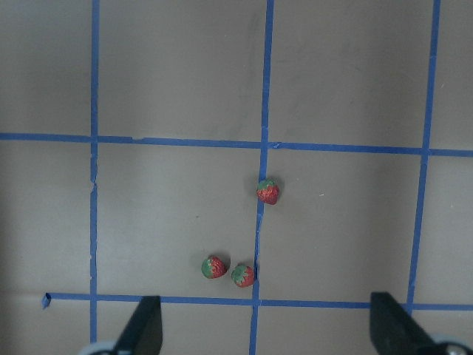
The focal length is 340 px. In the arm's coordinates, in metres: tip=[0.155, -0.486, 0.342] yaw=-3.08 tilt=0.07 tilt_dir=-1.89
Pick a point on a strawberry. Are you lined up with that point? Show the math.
Strawberry: pixel (268, 190)
Where the gripper would land: (242, 209)
Gap right in the picture ≈ 0.036 m
Gap up in the picture ≈ 0.029 m
Picture right, in the arm's axes = (cos(yaw), sin(yaw)) = (cos(-3.08), sin(-3.08)) = (-0.998, -0.062)
Picture up, in the arm's axes = (-sin(yaw), cos(yaw)) = (0.062, -0.998)
Move = gap right · picture right + gap up · picture up = 0.036 · (-0.998, -0.062) + 0.029 · (0.062, -0.998) = (-0.034, -0.031) m
Target = tip + move = (0.155, -0.486) + (-0.034, -0.031) = (0.121, -0.517) m
Length of the move = √((-0.034)² + (-0.031)²) = 0.046 m
Lined up (within 0.02 m)? 0.046 ≥ 0.02, so no
